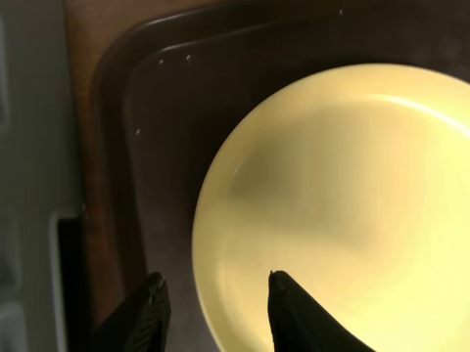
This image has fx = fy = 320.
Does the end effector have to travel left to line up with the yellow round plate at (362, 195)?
No.
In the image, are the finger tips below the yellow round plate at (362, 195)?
Yes.
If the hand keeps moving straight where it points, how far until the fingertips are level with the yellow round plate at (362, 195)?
Close to 3.2 in.
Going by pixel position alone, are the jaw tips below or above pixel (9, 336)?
The jaw tips appear above pixel (9, 336) in the photo.
